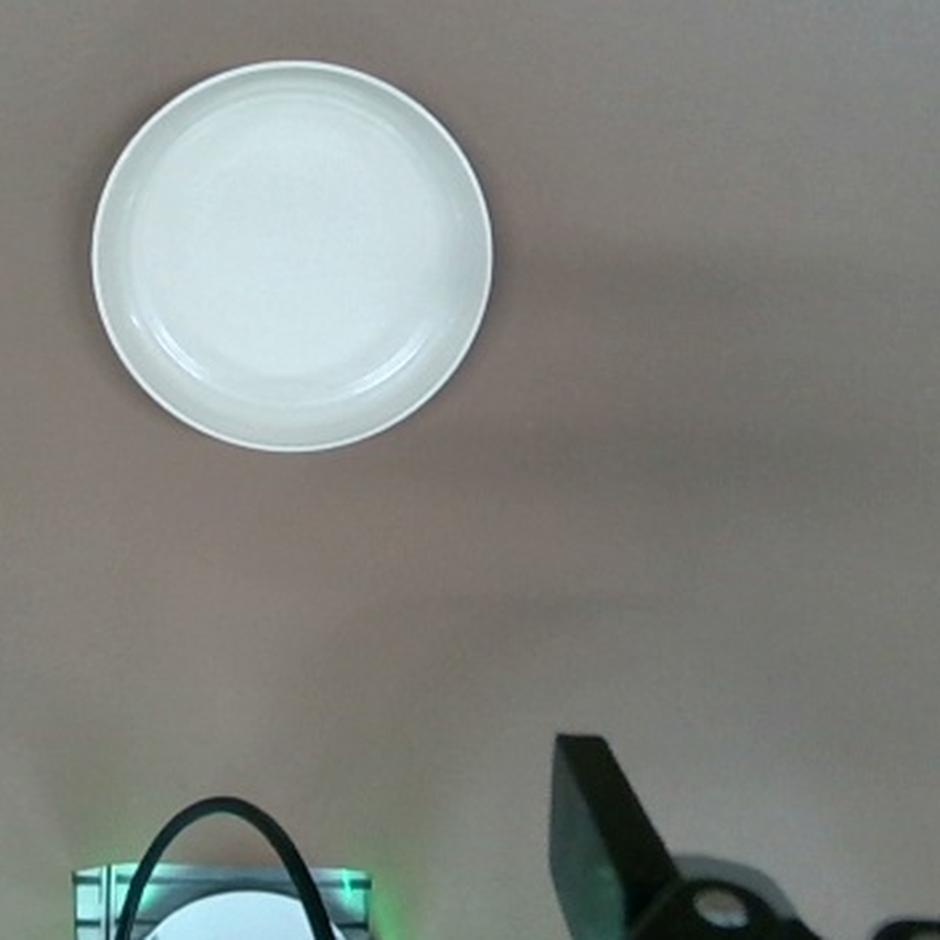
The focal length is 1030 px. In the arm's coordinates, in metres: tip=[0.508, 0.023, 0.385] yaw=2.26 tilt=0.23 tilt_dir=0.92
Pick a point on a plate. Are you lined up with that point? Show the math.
Plate: at (296, 232)
Where the gripper would land: (257, 251)
Gap right in the picture ≈ 0.020 m
Gap up in the picture ≈ 0.010 m
Picture right, in the arm's axes = (cos(yaw), sin(yaw)) = (cos(2.26), sin(2.26)) = (-0.636, 0.772)
Picture up, in the arm's axes = (-sin(yaw), cos(yaw)) = (-0.772, -0.636)
Move = gap right × picture right + gap up × picture up = 0.020 × (-0.636, 0.772) + 0.010 × (-0.772, -0.636) = (-0.020, 0.009) m
Target = tip + move = (0.508, 0.023) + (-0.020, 0.009) = (0.488, 0.032) m
Length of the move = √((-0.020)² + 0.009²) = 0.022 m
Lined up (within 0.02 m)? 0.022 ≥ 0.02, so no
